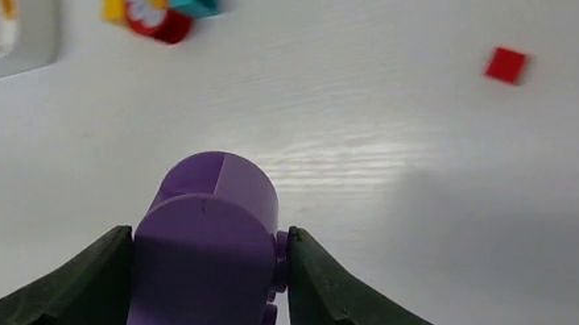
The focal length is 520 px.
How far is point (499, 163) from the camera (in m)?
0.276
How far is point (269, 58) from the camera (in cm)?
33.9
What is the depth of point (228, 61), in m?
0.354
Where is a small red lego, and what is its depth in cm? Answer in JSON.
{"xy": [505, 67], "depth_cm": 26.8}
